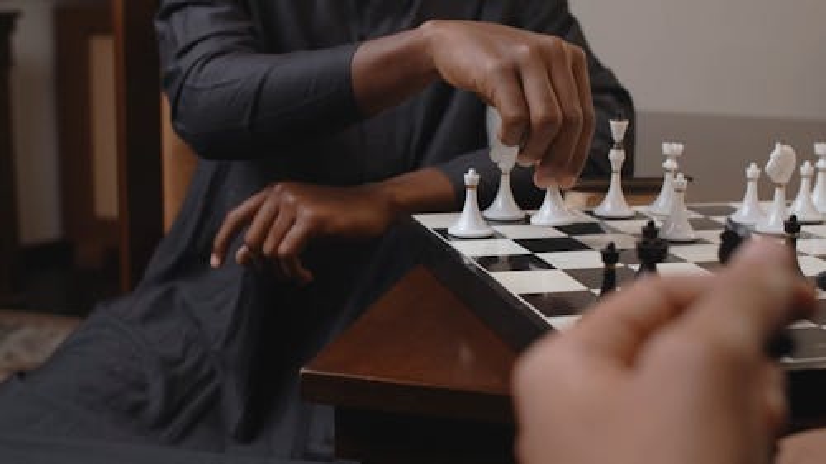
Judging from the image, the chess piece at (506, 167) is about 8.3 cm long.
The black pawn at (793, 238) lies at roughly 99.1 cm from the camera.
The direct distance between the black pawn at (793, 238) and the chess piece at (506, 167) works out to 24.9 cm.
